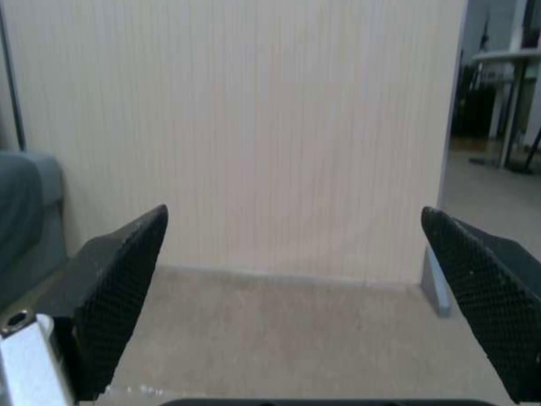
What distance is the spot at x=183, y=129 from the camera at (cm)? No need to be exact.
roughly 90 cm
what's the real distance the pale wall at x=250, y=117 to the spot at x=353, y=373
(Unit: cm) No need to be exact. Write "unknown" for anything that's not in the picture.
roughly 59 cm
